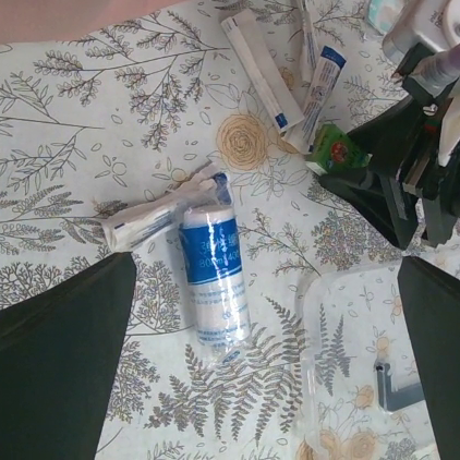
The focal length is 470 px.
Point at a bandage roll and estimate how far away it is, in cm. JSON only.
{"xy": [209, 241], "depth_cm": 27.0}
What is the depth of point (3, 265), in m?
0.248
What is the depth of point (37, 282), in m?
0.256
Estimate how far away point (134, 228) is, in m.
0.266
